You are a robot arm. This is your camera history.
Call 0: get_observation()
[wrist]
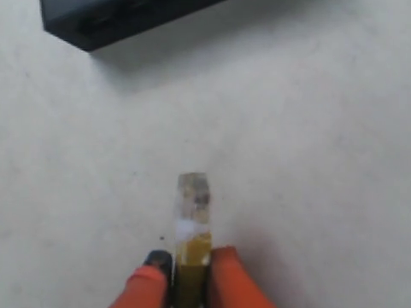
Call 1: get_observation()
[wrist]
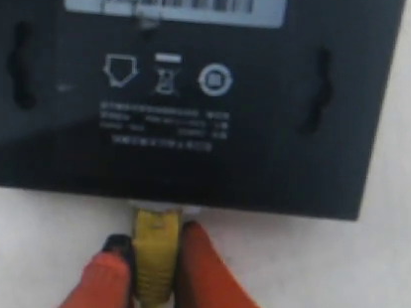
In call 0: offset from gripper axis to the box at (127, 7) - 2 cm left, 7 cm up
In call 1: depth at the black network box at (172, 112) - 9 cm
